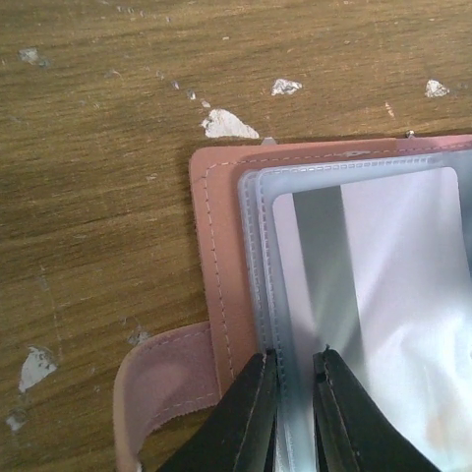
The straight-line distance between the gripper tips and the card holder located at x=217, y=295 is 3 cm.
